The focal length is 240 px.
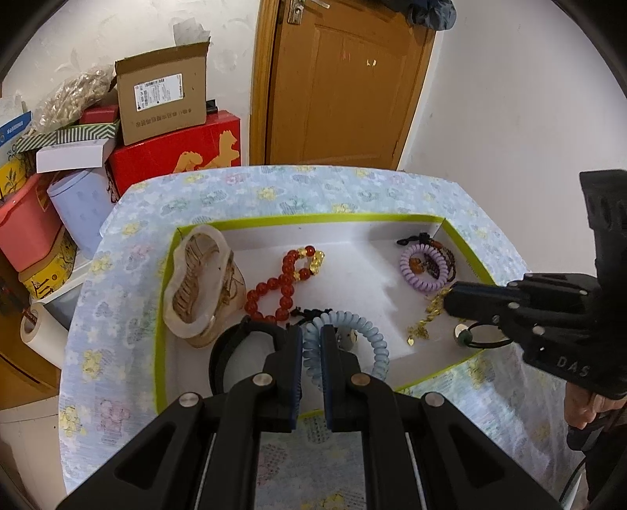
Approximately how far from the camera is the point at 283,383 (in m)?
0.079

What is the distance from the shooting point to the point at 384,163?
125.0 centimetres

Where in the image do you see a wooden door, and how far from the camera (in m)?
[345,86], 0.770 m

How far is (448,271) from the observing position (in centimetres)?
21.7

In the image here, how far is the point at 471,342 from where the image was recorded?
0.155 m

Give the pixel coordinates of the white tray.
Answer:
[345,271]

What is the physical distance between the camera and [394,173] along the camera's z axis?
1.220 feet

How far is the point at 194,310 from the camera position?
13.7cm

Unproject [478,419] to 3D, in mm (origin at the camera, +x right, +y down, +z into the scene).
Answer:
(134, 120, 128)

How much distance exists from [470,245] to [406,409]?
0.289m

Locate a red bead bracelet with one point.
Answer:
(282, 286)

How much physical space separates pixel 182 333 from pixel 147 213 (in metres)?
0.194

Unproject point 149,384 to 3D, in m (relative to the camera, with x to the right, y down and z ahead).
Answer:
(-0.109, 0.078, 0.124)

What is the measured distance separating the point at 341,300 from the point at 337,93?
948mm

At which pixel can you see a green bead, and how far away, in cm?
(464, 336), 16.5 cm

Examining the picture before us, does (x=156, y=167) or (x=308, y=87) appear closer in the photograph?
(x=156, y=167)

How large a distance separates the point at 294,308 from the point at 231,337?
0.182 ft

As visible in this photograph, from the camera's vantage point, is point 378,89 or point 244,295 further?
point 378,89

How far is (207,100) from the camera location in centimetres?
60.2

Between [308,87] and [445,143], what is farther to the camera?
[445,143]

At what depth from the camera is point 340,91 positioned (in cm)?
78.2

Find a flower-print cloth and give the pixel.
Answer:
(314,188)

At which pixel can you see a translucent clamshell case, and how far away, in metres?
(204, 283), 0.147 metres
